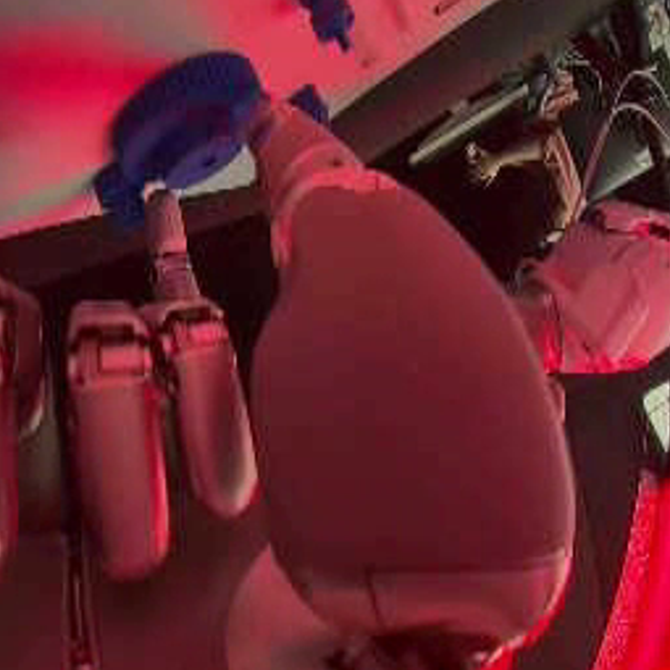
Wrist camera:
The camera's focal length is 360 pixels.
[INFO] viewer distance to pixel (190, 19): 3in
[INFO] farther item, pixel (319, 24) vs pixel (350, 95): pixel (350, 95)
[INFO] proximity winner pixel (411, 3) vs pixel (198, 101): pixel (198, 101)
